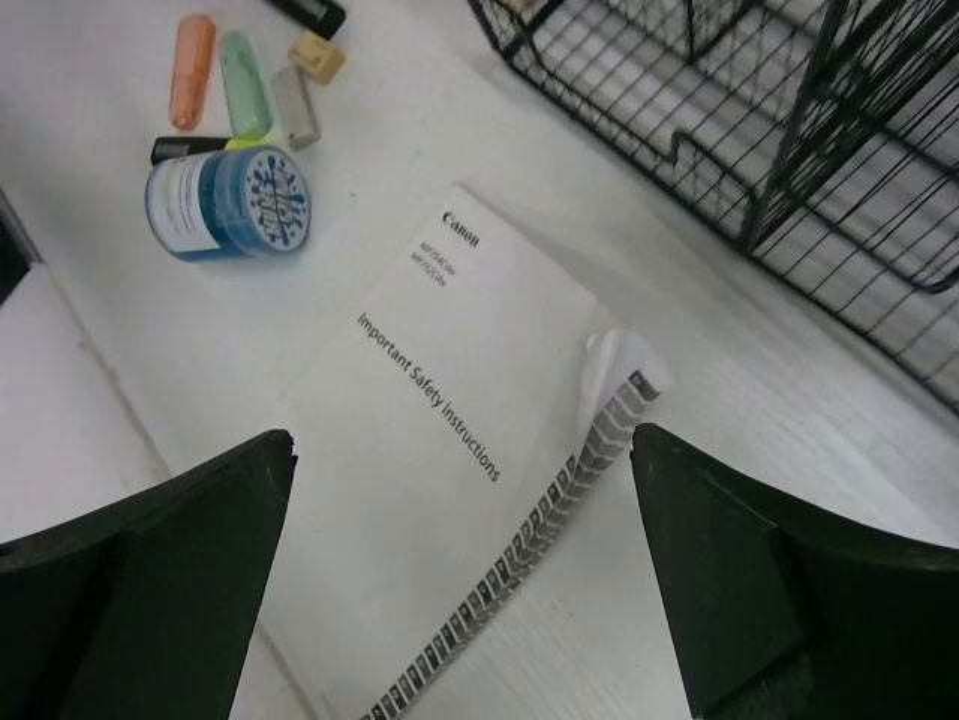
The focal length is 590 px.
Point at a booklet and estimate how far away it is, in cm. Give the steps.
Pixel: (450, 450)
Edge pixels: (284, 641), (571, 278)
Apparent span = √((571 − 284)² + (641 − 278)²) = 463 px
Real span ≈ 26.5 cm
Distance from the camera = focal length × real span ÷ apparent span = 590 × 26.5 ÷ 463 = 33.8 cm
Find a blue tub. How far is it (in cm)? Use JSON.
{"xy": [233, 203], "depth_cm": 32.3}
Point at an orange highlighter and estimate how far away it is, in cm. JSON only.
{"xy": [192, 68], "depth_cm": 41.7}
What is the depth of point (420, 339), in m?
0.340
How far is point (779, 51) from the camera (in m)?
0.294
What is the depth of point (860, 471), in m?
0.261
